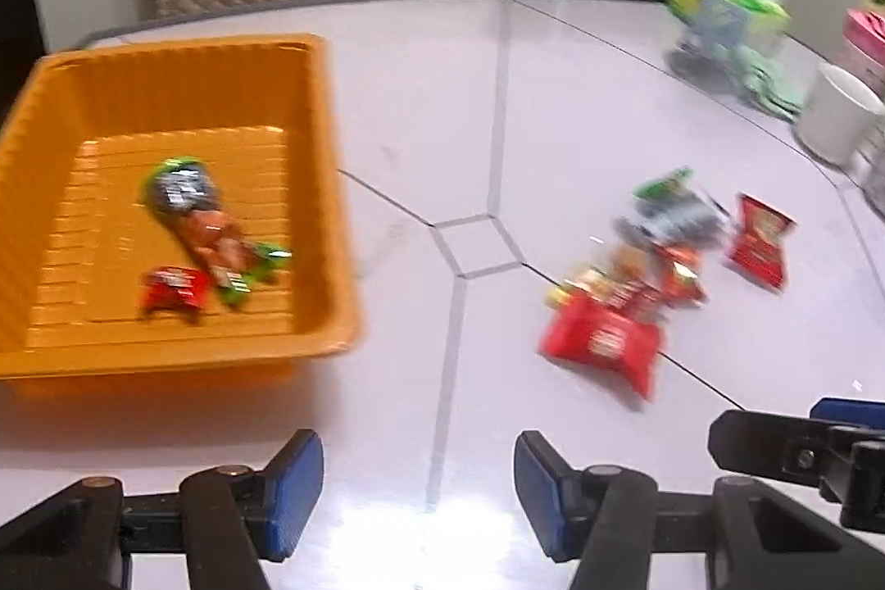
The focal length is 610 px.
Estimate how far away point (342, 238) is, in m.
0.290
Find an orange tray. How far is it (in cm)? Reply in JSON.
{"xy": [56, 239], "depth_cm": 34.6}
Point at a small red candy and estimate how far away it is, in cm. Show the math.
Position in the image: (588, 332)
Edges: (555, 319), (653, 362)
Size in pixels = √((653 − 555)² + (362 − 319)²) = 107 px
Physical size ≈ 6.2 cm
Depth = focal length × physical size ÷ size in pixels = 610 × 6.2 ÷ 107 = 35.3 cm
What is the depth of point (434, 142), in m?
0.459
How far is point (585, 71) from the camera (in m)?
0.569
